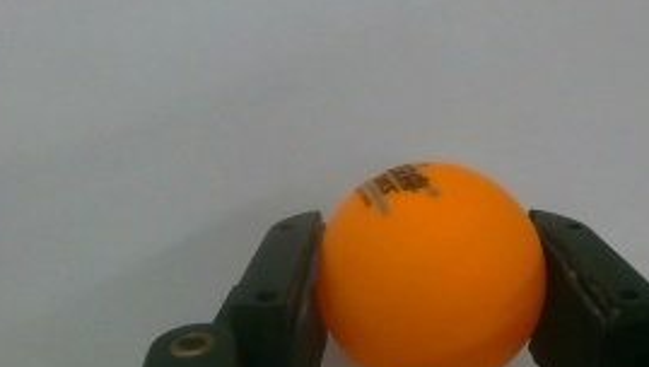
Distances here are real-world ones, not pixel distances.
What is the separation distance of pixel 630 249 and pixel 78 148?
0.154m

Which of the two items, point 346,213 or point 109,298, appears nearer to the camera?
point 346,213

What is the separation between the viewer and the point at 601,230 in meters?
0.141

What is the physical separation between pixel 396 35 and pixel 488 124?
4.6cm

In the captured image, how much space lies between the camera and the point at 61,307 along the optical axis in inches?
4.84

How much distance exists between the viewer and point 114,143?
14.9 centimetres

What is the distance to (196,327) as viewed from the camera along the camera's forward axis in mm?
71

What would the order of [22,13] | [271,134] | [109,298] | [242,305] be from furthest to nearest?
1. [22,13]
2. [271,134]
3. [109,298]
4. [242,305]

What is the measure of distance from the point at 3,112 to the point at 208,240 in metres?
0.070

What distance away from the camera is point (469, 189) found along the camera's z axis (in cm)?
6.9

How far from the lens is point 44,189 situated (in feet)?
0.460

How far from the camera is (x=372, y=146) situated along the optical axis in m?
0.154

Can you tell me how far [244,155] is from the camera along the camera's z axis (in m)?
0.149

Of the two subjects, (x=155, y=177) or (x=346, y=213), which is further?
(x=155, y=177)

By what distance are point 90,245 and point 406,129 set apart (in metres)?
0.091

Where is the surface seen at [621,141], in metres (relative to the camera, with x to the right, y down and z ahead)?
(0.095, -0.014, 0.160)

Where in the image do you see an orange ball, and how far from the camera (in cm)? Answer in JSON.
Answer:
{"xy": [430, 278], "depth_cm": 6.4}

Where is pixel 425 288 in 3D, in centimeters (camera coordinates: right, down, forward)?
(1.3, 1.3, 6.4)
